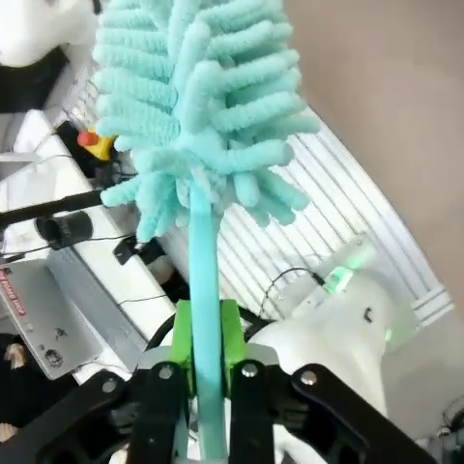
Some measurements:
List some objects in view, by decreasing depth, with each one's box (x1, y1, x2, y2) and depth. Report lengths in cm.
- red emergency stop button: [77, 130, 100, 147]; 82.6 cm
- black cylindrical object: [35, 211, 93, 249]; 81.8 cm

